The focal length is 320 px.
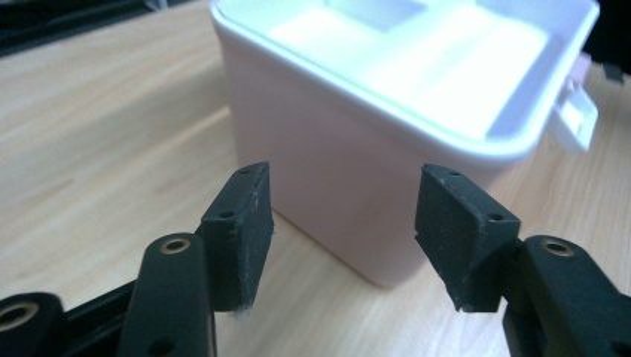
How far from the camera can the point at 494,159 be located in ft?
0.38

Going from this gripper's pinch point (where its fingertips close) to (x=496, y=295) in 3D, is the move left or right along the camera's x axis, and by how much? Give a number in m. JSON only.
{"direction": "right", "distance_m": 0.035}

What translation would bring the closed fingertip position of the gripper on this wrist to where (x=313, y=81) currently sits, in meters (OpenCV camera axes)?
(-0.011, -0.049, 0.023)

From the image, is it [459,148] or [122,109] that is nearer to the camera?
[459,148]

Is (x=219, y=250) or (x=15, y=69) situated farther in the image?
(x=15, y=69)

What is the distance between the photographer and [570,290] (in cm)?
5.7

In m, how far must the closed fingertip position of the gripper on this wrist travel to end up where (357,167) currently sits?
0.04

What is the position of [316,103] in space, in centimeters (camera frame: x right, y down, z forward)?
(0.0, -3.4, 14.4)

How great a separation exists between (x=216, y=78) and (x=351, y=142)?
247 mm

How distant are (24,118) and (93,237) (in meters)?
0.15

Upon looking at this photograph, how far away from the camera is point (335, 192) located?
175 mm

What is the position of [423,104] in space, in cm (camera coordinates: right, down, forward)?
(5.6, -3.9, 16.8)

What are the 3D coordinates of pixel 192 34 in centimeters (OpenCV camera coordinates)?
(-14.9, -17.4, 38.9)

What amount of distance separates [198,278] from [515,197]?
0.29m

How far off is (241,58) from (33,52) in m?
0.32

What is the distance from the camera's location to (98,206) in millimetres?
228

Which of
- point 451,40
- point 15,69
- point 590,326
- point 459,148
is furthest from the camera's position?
point 15,69

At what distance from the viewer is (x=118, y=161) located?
25.5 cm

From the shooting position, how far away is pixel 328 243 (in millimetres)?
213

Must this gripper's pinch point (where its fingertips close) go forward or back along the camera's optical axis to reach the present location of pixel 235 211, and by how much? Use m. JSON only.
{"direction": "back", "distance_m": 0.038}

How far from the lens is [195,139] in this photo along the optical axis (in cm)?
28.0

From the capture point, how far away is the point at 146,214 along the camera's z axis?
228mm

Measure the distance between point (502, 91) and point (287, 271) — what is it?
16.9cm

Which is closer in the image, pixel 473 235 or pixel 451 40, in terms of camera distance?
pixel 473 235

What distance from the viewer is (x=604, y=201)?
0.28 metres

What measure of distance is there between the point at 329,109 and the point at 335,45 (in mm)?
74

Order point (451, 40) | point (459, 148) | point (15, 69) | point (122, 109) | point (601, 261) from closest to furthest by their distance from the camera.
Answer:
point (459, 148) → point (451, 40) → point (601, 261) → point (122, 109) → point (15, 69)
